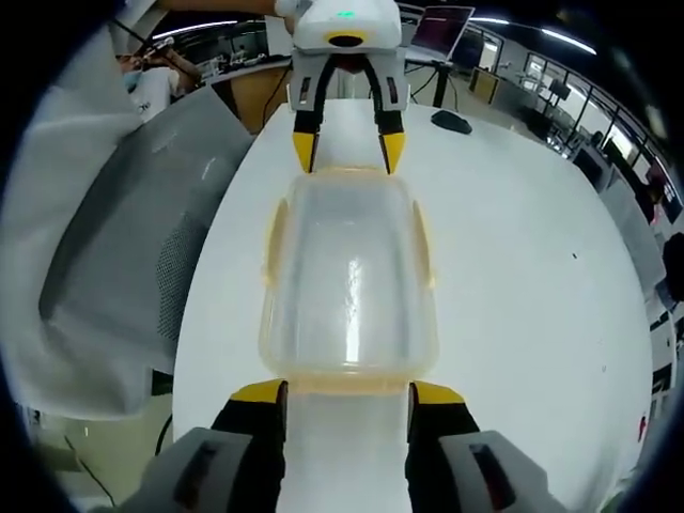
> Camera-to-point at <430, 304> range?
0.211 m
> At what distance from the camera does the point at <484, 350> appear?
0.188 m
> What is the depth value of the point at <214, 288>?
0.221 m
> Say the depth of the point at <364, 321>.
0.199 m
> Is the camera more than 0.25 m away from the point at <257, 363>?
no
